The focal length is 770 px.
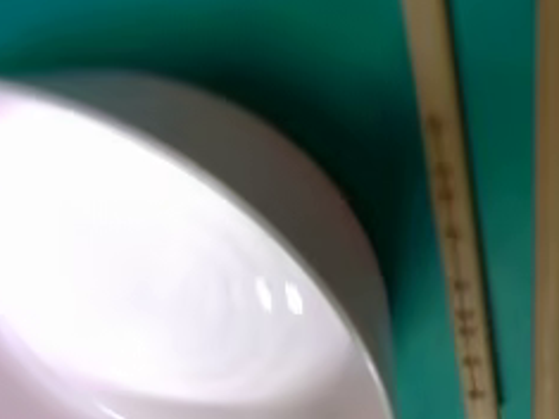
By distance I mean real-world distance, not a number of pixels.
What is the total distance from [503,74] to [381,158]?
2.8 centimetres

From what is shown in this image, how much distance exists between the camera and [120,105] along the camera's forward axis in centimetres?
11.9

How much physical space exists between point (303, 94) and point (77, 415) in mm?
92

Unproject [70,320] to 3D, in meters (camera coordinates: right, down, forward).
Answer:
(-0.044, 0.024, 0.181)

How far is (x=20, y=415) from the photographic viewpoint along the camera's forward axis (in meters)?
0.18

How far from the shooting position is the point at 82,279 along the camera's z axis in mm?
175

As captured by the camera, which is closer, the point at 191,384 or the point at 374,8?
the point at 374,8

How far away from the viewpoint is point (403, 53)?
0.14m

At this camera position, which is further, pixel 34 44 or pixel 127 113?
pixel 34 44

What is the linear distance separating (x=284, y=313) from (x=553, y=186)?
2.43 inches

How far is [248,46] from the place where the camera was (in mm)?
148

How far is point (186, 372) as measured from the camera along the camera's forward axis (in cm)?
17.9

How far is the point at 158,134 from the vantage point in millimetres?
110

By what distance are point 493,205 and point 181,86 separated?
6.2 centimetres

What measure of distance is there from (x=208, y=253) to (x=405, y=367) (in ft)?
0.16

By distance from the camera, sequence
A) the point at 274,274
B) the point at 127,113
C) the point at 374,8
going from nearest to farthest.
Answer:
the point at 127,113
the point at 374,8
the point at 274,274

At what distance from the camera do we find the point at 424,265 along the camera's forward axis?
6.12 inches

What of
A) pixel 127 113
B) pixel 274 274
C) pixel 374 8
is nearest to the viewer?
pixel 127 113

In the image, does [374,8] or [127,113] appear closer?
[127,113]

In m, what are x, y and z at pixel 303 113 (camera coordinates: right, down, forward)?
(0.005, -0.018, 0.150)

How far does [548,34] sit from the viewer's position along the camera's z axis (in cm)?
12.8

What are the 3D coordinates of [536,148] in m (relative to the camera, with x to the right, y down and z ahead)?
(0.047, -0.011, 0.137)

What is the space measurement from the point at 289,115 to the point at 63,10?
0.05 meters
